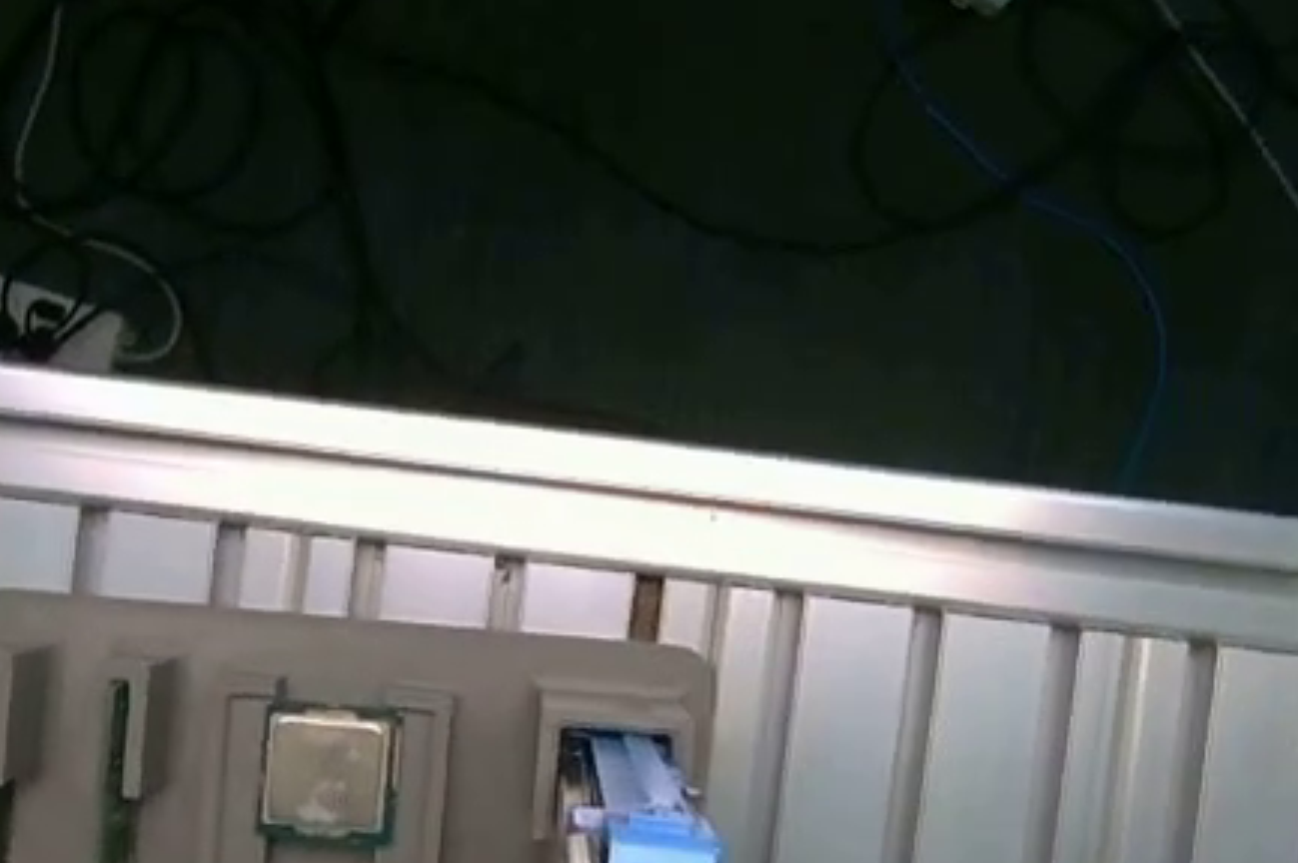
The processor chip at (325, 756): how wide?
Approx. 3.4 cm.
